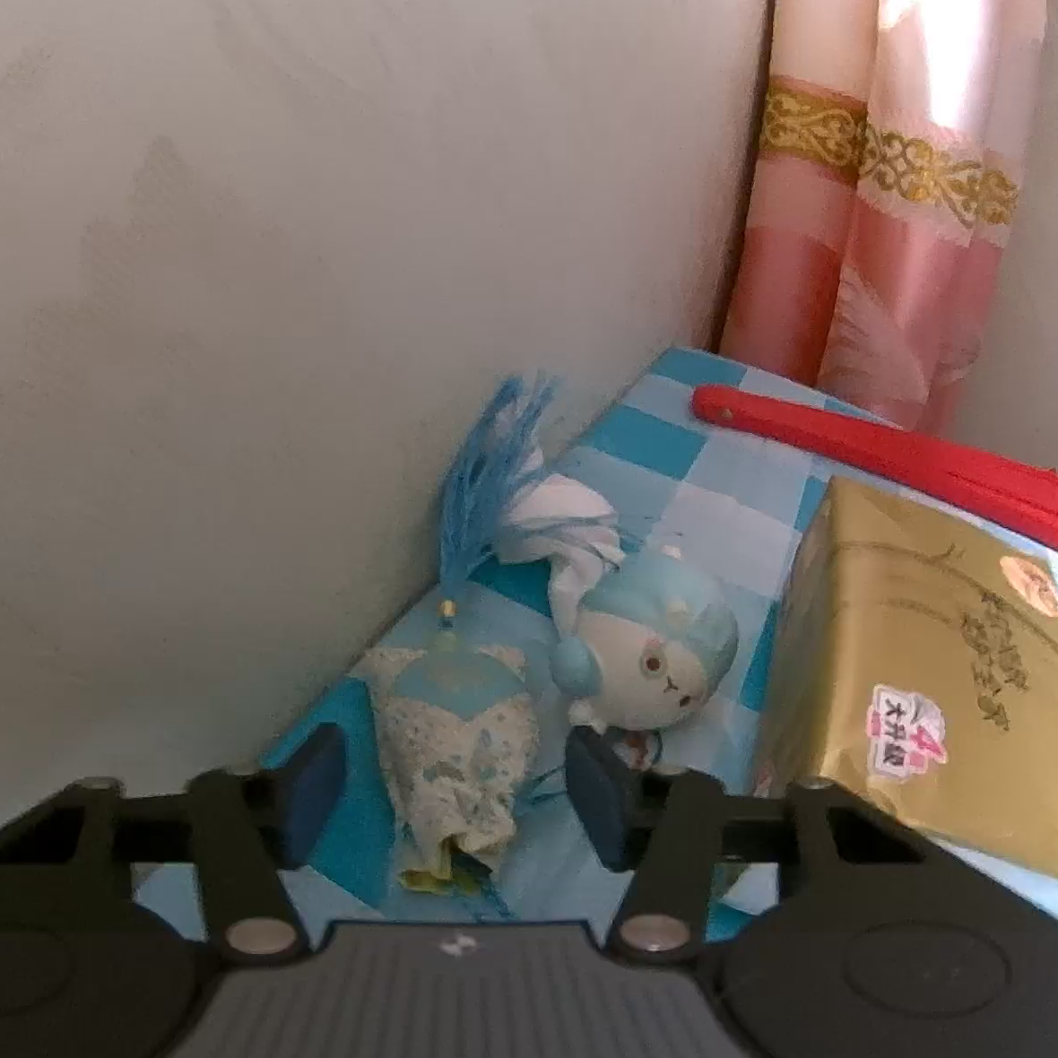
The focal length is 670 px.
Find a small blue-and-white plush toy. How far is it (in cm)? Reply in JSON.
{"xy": [652, 644], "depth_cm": 16.6}
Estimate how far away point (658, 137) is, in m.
0.260
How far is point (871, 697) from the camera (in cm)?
12.3
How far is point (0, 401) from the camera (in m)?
0.079
